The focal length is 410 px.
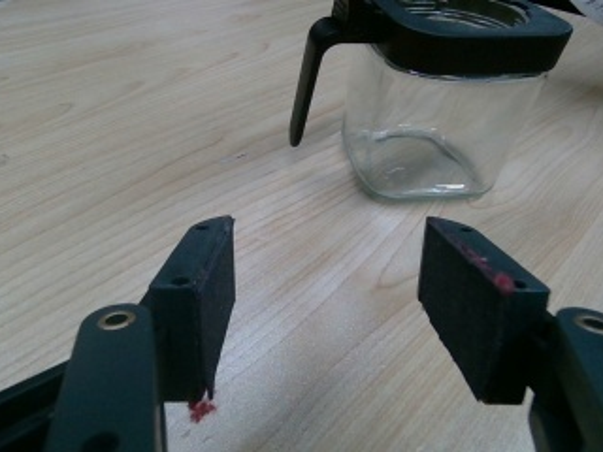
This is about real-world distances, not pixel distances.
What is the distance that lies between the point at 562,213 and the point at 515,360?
0.168 metres

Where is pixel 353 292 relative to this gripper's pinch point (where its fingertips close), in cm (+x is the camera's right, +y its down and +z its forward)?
(1.4, 2.1, 5.1)

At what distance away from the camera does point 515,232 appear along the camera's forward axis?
0.642ft

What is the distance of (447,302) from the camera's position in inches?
3.53

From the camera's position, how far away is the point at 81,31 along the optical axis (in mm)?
341

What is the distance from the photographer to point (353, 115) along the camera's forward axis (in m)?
0.210

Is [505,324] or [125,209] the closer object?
[505,324]

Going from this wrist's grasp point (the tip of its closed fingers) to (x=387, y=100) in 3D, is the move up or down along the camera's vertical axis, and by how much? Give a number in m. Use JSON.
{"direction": "up", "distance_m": 0.060}

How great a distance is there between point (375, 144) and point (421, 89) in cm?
3.1

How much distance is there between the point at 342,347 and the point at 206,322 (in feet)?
0.269

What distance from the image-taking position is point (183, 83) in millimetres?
284

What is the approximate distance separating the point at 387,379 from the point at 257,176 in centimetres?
12.1

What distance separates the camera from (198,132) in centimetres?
23.9

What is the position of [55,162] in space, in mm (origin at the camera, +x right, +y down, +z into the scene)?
(-129, -33, 209)

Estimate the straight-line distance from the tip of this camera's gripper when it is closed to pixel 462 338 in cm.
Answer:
4.3

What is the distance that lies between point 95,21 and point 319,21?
0.286 m

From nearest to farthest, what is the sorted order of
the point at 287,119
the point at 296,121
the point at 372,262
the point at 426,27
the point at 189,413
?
the point at 189,413 < the point at 426,27 < the point at 372,262 < the point at 296,121 < the point at 287,119

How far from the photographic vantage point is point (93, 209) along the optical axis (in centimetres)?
18.6

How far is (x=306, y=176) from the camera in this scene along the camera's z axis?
0.709 feet

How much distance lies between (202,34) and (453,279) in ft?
1.116

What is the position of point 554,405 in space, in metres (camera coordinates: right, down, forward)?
(0.040, 0.028, 0.064)

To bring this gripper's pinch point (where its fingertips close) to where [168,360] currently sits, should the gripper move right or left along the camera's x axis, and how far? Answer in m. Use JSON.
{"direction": "left", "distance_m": 0.030}

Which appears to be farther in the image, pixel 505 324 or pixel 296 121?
pixel 296 121

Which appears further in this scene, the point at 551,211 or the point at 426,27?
the point at 551,211

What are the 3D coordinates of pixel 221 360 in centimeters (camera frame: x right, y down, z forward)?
(-2.8, 4.6, 13.8)

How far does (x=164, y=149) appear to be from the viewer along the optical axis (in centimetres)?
22.4

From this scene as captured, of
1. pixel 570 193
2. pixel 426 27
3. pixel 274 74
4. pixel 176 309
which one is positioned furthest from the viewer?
pixel 274 74
